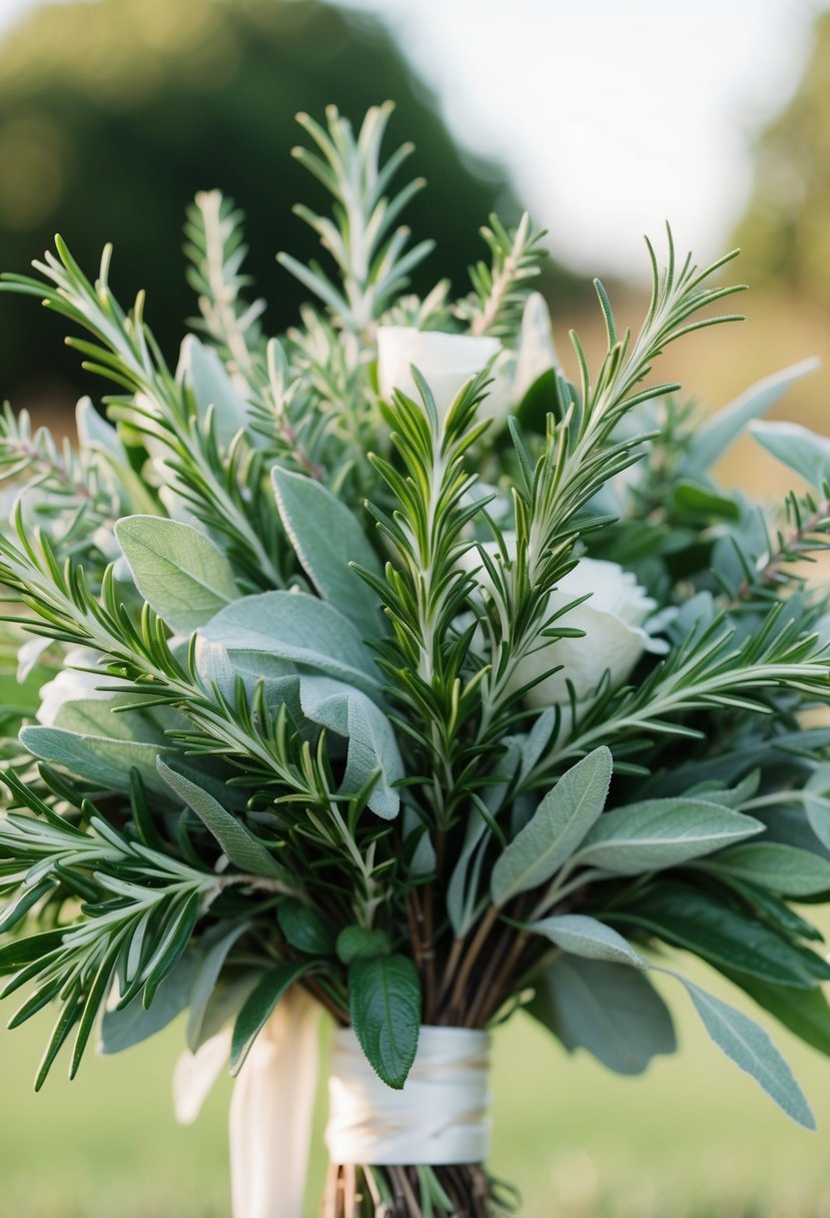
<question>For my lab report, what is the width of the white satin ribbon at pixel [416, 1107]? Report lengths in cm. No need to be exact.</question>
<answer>5 cm</answer>
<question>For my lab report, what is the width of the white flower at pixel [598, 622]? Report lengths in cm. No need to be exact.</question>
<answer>5 cm</answer>
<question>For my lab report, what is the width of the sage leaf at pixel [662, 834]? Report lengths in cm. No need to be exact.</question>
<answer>2 cm</answer>
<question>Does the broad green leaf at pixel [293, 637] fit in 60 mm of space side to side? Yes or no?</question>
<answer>yes</answer>
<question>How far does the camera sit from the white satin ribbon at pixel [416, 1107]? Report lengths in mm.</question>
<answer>601 mm</answer>
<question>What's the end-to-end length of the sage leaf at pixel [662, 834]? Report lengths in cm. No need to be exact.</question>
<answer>6 cm</answer>
